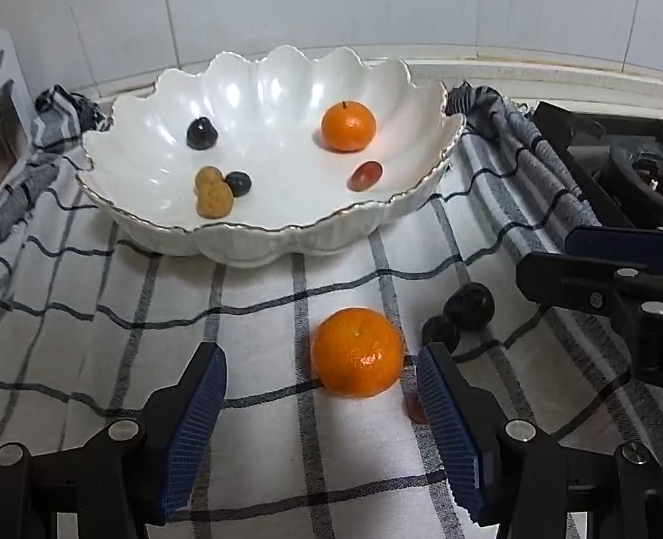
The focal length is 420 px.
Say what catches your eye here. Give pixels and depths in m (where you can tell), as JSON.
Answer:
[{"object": "white scalloped bowl", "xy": [164, 218]}, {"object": "loose tangerine", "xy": [358, 351], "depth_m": 0.186}, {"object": "red date", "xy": [367, 176], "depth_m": 0.301}]

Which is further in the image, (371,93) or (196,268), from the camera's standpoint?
(371,93)

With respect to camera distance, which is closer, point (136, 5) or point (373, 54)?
point (136, 5)

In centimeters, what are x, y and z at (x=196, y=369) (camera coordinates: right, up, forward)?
(-3.5, -2.7, 10.3)

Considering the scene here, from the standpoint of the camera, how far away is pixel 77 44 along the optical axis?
34.3 centimetres

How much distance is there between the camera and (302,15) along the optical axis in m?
0.372

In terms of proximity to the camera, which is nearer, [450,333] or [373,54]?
[450,333]

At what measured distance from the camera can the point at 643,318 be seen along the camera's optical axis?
0.076m

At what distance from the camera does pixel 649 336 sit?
7.3 cm

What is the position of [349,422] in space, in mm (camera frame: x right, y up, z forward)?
(9, -75, 194)

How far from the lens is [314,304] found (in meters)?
0.245

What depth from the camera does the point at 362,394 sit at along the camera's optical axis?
0.626ft

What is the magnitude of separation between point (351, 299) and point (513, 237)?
0.115 m

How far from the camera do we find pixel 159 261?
0.887 feet

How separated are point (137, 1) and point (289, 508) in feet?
1.487

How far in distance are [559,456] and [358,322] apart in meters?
0.132

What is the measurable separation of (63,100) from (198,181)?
0.737 feet

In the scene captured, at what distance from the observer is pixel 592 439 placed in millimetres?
172
